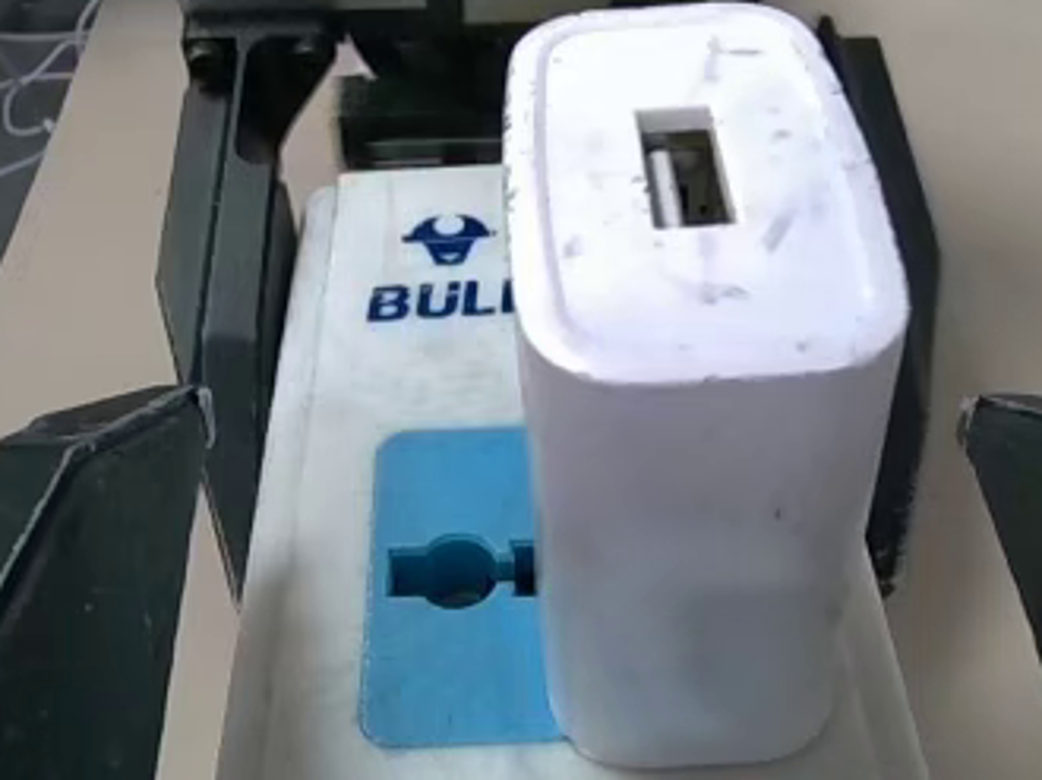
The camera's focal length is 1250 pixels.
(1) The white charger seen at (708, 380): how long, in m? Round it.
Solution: Looks like 0.06 meters.
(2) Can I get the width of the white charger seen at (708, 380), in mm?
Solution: I'd say 24 millimeters.
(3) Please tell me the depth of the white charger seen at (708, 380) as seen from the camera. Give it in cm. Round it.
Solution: 8 centimeters, roughly.
